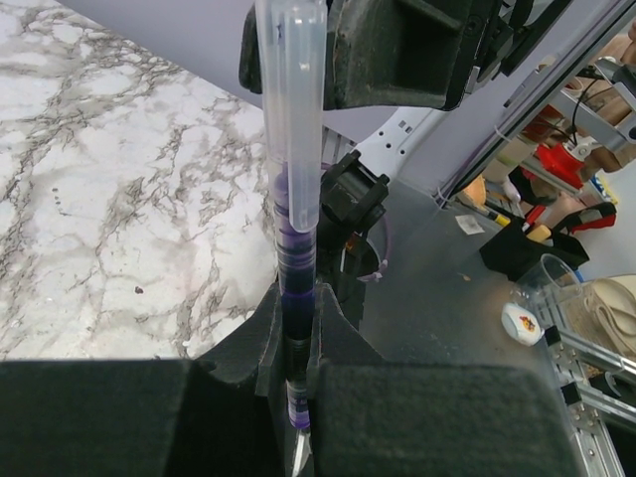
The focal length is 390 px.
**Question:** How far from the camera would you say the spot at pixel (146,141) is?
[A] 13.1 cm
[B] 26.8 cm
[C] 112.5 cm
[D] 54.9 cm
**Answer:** [D] 54.9 cm

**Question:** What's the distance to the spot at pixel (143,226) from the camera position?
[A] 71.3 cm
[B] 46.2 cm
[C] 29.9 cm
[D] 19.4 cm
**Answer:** [B] 46.2 cm

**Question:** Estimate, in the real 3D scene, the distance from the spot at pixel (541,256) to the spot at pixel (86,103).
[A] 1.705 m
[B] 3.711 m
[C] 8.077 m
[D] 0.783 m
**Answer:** [D] 0.783 m

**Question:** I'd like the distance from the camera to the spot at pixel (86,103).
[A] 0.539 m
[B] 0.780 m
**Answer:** [A] 0.539 m

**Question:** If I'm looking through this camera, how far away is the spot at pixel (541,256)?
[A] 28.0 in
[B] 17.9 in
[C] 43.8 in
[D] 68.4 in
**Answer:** [A] 28.0 in

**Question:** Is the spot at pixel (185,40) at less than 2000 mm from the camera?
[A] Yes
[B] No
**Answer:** [A] Yes

